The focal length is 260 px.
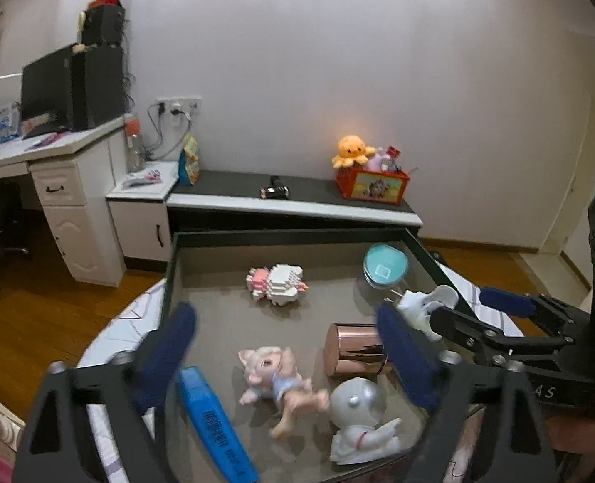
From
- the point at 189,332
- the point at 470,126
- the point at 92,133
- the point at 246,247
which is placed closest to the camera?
the point at 189,332

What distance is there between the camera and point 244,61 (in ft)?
3.12

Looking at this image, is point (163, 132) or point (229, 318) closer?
point (229, 318)

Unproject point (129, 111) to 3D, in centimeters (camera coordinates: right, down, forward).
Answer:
(-84.9, -66.6, 97.8)

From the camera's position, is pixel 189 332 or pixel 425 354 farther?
pixel 189 332

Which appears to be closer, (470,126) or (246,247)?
(246,247)

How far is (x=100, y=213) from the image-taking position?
2.773ft

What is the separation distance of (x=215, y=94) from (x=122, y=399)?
4.185 ft

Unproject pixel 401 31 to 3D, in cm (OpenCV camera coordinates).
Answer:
(54.9, -104.7, 88.6)

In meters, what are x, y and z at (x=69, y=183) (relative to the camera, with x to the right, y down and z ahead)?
(-0.850, -0.215, 0.657)

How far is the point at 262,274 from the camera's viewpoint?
10.10 inches

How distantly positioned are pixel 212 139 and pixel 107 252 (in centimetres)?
75.1

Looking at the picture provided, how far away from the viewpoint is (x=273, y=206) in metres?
1.04

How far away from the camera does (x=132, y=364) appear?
0.208 ft

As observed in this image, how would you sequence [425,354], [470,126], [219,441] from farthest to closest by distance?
[470,126] → [219,441] → [425,354]

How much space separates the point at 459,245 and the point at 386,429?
206.9cm

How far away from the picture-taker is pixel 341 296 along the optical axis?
0.912 feet

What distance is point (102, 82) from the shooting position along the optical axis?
0.69 metres

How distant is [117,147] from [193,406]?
119.6 cm

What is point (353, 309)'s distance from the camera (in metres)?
0.27

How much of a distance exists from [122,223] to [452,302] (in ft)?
3.99

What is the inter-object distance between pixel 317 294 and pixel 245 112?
1102 millimetres

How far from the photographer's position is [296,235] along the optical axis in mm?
274
